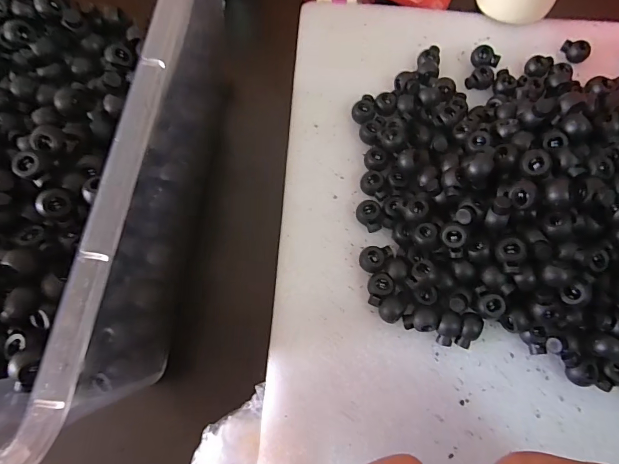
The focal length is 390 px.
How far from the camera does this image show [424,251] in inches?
10.05

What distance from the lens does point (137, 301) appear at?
8.73 inches

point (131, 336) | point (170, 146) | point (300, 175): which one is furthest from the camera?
point (300, 175)

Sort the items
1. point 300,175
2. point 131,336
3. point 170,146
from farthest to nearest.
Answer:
point 300,175
point 170,146
point 131,336

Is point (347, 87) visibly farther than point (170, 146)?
Yes

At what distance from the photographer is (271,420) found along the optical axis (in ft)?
0.76

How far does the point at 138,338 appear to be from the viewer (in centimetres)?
22.0

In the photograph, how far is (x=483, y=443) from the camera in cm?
22.5

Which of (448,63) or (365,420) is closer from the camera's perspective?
(365,420)

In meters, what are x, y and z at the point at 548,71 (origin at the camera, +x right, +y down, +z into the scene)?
(0.191, -0.128, 0.306)

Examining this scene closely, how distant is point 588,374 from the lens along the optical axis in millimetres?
229

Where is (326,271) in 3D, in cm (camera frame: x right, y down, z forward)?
(1.3, 2.7, 26.7)

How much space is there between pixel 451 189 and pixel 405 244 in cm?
4.6

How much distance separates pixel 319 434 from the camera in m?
0.23

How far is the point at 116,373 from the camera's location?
20.9 cm

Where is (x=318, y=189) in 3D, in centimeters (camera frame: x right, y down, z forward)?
(0.8, -3.0, 28.8)

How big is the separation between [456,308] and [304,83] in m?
0.21

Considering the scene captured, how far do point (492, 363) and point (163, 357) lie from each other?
0.678ft

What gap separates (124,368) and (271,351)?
81mm

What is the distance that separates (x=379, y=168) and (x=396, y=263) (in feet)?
0.24

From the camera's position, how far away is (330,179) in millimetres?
290

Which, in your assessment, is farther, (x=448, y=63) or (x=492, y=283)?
(x=448, y=63)

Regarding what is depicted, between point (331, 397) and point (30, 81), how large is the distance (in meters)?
0.28
